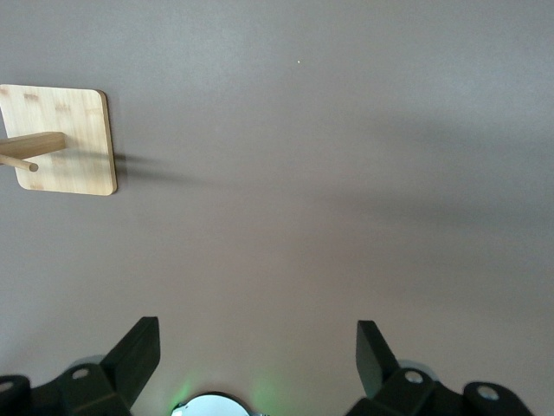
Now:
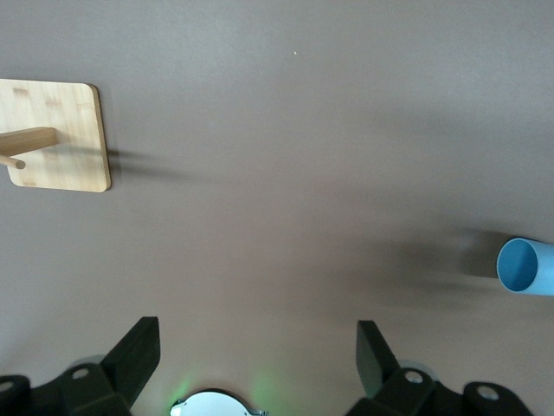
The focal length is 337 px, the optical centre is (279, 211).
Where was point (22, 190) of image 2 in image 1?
[30, 193]
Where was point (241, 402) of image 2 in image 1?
[241, 405]
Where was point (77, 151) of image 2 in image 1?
[85, 155]
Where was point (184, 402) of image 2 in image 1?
[185, 405]
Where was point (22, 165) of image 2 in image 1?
[36, 168]
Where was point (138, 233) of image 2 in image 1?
[143, 236]
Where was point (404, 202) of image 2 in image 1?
[404, 206]
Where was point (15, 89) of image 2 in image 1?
[25, 95]
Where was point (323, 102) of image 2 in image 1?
[325, 109]
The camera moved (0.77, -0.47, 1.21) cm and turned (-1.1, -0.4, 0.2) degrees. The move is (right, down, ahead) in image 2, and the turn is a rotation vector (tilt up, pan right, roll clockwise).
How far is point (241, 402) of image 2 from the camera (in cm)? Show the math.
Match in image 1: (241, 405)
Lens distortion: small
Corrected for the turn = (241, 405) rotated by (1.1, 0.4, -0.2) degrees = (244, 396)
Shift in y = 396 − 402 = -6 px, too small to triangulate
Estimated depth ≈ 67.2 cm
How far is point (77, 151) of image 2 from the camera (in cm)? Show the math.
Match in image 1: (85, 155)
Lens distortion: small
Corrected for the turn = (85, 155) rotated by (1.1, 0.4, -0.2) degrees = (87, 149)
Shift in x = 87 − 77 = 10 px
Pixels from centre = 87 − 279 = -192 px
Depth = (focal length × move right − pixels from centre × move ahead) ÷ shift = (337 × 0.77 − (-192) × 1.21) ÷ 10 = (259.49 − (-232.32)) ÷ 10 = 491.81 ÷ 10 = 49.2 cm
